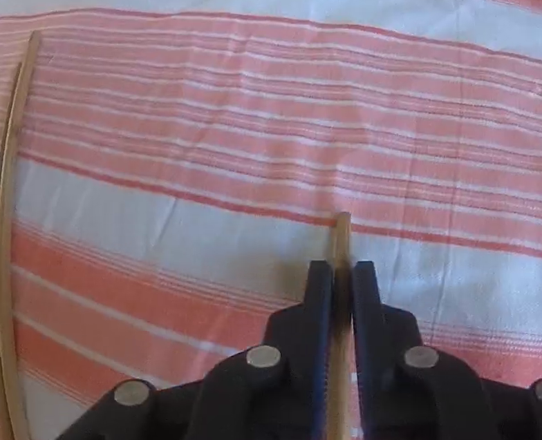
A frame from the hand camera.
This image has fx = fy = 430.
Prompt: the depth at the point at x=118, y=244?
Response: 14.7 cm.

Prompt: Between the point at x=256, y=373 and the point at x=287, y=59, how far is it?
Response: 12.1 cm.

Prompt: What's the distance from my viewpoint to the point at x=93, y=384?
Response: 13.3 cm.

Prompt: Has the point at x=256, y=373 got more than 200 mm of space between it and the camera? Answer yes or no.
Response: No.

